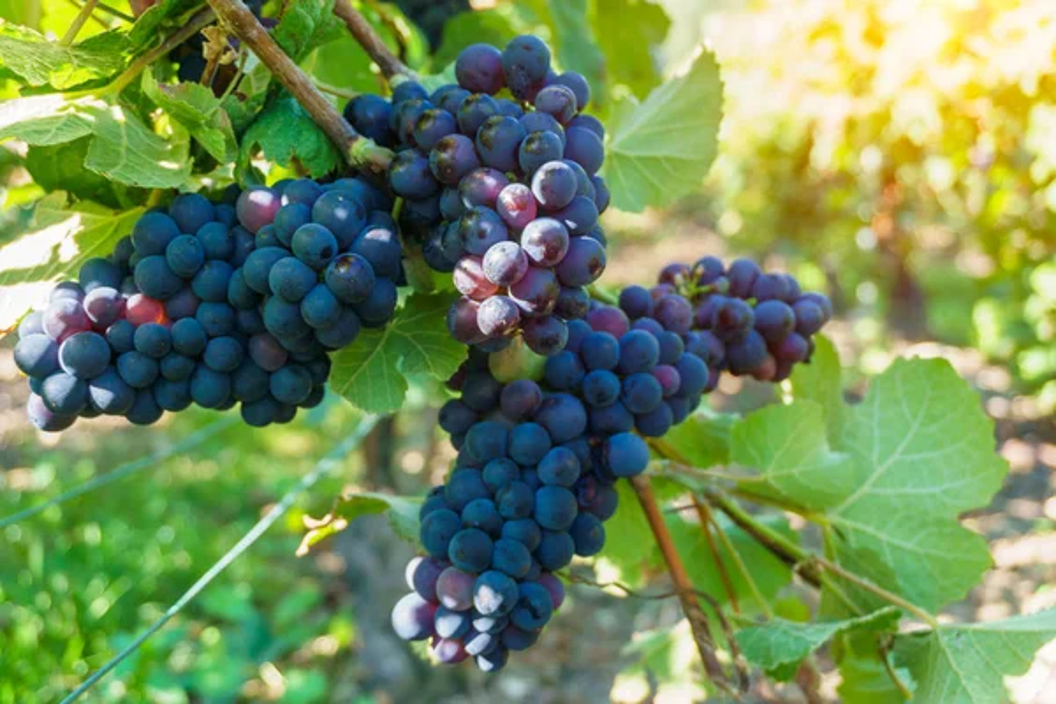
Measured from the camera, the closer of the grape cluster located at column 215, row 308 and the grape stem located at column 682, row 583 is the grape cluster.
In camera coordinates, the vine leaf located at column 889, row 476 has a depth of 0.534 m.
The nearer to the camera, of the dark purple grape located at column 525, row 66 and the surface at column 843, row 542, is the dark purple grape located at column 525, row 66.
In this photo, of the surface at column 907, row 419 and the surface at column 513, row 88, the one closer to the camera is the surface at column 513, row 88.
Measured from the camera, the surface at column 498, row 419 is 0.438 m away.
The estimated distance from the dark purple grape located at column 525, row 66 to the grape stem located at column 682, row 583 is 0.189 m.
